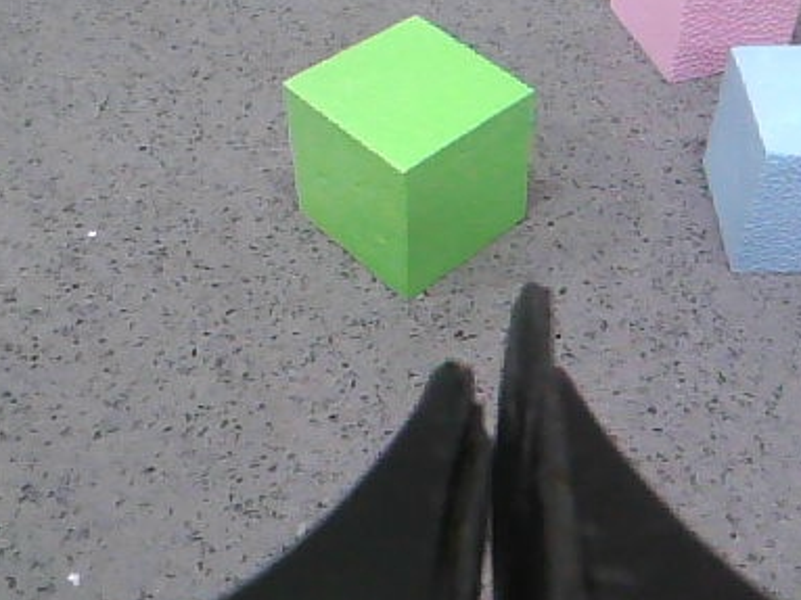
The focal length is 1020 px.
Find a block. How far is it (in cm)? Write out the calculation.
Location: (410, 126)
Edge pixels: (347, 49), (482, 246)
Size in pixels = sqrt((482 - 347)^2 + (246 - 49)^2) = 239 px
Physical size ≈ 8.3 cm
Distance from the camera = focal length * physical size / size in pixels = 1020 * 8.3 / 239 = 35.4 cm
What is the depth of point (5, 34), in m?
0.450
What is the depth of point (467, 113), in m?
0.331
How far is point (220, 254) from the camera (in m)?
0.366
